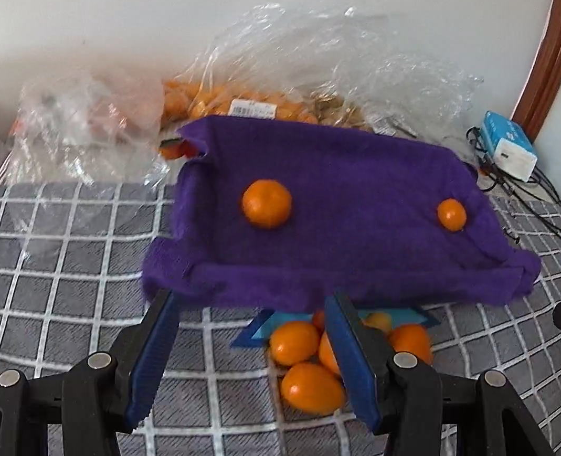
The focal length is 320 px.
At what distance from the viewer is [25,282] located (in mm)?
203

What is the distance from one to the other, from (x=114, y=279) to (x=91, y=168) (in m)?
0.12

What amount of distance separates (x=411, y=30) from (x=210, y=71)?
0.33m

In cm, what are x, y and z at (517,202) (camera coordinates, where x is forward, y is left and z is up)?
(41.5, -38.2, 3.6)

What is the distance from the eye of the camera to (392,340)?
0.21 metres

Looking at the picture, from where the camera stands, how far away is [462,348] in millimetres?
239

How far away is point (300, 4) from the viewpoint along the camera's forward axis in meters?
0.37

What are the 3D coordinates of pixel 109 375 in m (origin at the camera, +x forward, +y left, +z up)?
(0.067, 0.042, -0.038)

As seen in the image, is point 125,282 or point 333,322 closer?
point 333,322

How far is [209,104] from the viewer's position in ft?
1.23

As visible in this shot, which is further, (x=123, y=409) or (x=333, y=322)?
(x=333, y=322)

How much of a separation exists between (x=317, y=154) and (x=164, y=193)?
0.588 ft

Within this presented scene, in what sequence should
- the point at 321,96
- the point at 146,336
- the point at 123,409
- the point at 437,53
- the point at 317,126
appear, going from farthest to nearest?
the point at 437,53
the point at 321,96
the point at 317,126
the point at 146,336
the point at 123,409

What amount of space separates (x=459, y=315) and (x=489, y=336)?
0.04 m

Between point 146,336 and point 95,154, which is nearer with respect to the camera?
point 146,336

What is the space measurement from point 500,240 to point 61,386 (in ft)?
1.26

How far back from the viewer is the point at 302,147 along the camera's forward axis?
0.36 metres

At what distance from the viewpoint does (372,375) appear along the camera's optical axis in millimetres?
69

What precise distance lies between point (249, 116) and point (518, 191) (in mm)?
458

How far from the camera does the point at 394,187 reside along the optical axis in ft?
1.18

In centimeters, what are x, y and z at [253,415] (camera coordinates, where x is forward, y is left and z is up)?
(18.2, 1.5, -12.1)

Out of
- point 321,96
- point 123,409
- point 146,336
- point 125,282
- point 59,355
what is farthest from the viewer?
point 321,96

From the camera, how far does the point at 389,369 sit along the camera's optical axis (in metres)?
0.07
